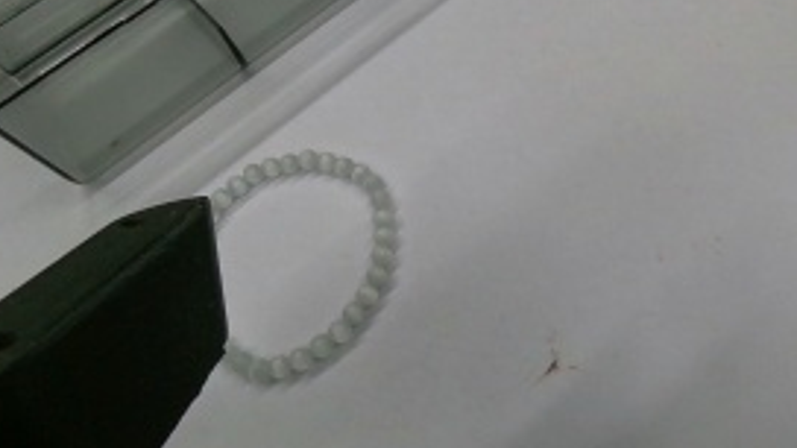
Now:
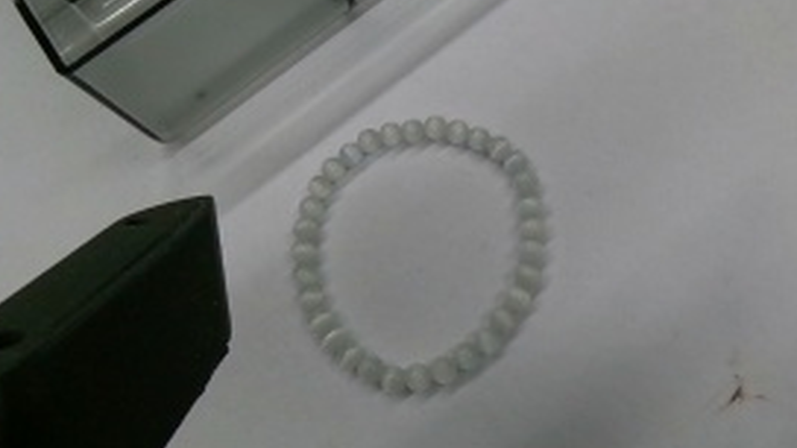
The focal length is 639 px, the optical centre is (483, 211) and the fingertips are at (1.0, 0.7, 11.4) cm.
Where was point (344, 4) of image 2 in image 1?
[236, 63]
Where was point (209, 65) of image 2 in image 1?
[123, 119]
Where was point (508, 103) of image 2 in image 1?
[371, 137]
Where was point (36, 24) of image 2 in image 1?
out of view
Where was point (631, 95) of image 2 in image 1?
[474, 123]
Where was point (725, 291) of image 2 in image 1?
[548, 280]
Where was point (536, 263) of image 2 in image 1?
[387, 266]
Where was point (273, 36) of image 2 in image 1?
[175, 91]
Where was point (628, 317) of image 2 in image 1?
[463, 307]
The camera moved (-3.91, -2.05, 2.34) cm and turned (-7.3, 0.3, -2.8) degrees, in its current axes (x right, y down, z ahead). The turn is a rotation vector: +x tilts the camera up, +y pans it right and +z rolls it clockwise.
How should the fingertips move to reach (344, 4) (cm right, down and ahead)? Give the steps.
In image 1: (236, 63)
Lens distortion: small
With the camera's turn undone = (236, 63) rotated by (7.3, -0.3, 2.8) degrees = (232, -39)
Shift in x = 232 − 344 = -112 px
Pixels from centre = 232 − 483 = -251 px
Depth = (focal length × move right − pixels from centre × move ahead) / shift = (639 × (-3.91) − (-251) × 2.34) / (-112) = (-2498.49 − (-587.34)) / (-112) = -1911.15 / (-112) = 17.1 cm
Right of the camera = (x − centre x) × depth / focal length = (344 − 483) × 17.1 / 639 = -3.7 cm
Down from the camera = (y − centre y) × depth / focal length = (4 − 211) × 17.1 / 639 = -5.5 cm
From the fingertips = (right, down, depth) − fingertips = (-3.7, -5.5, 17.1) − (1.0, 0.7, 11.4) = (-4.7, -6.2, 5.7) cm
Between the fingers? no
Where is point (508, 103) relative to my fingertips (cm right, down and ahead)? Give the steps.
In image 1: (371, 137)
Lens distortion: small
With the camera's turn undone = (371, 137) rotated by (7.3, -0.3, 2.8) degrees = (371, 47)
Shift in x = 371 − 508 = -137 px
Pixels from centre = 371 − 483 = -112 px
Depth = (focal length × move right − pixels from centre × move ahead) / shift = (639 × (-3.91) − (-112) × 2.34) / (-137) = (-2498.49 − (-262.08)) / (-137) = -2236.41 / (-137) = 16.3 cm
Right of the camera = (x − centre x) × depth / focal length = (508 − 483) × 16.3 / 639 = 0.6 cm
Down from the camera = (y − centre y) × depth / focal length = (103 − 211) × 16.3 / 639 = -2.8 cm
From the fingertips = (right, down, depth) − fingertips = (0.6, -2.8, 16.3) − (1.0, 0.7, 11.4) = (-0.4, -3.5, 4.9) cm
Between the fingers? no
